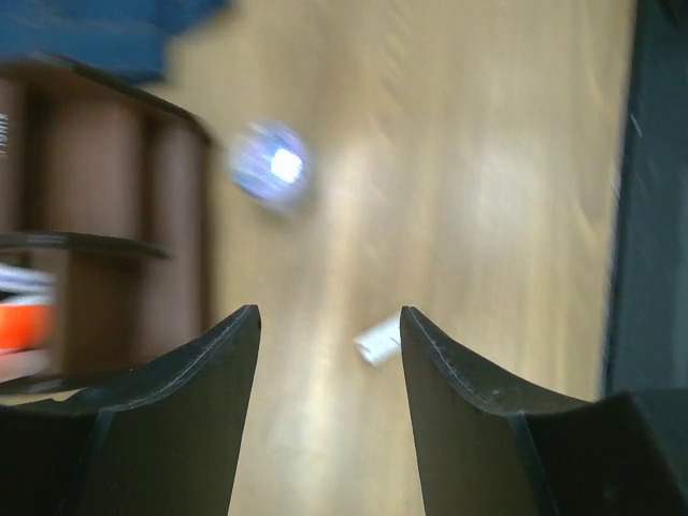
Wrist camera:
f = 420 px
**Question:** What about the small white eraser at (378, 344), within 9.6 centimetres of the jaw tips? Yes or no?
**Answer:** No

